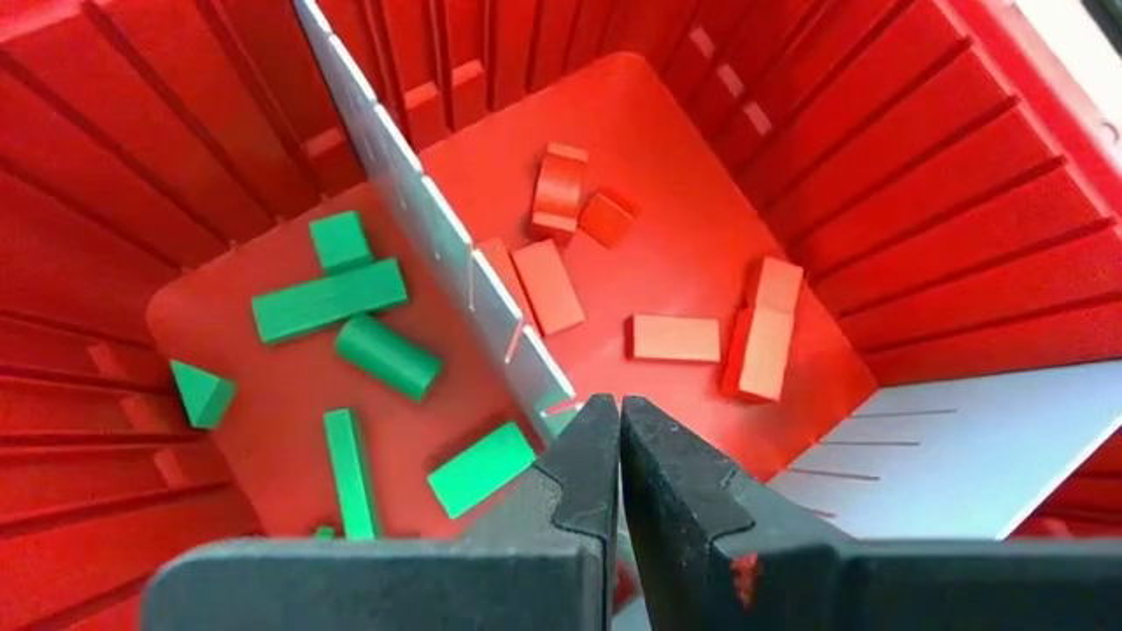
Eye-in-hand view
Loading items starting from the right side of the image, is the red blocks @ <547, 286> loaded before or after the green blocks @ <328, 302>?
before
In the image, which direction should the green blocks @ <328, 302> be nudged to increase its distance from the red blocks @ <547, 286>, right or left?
left
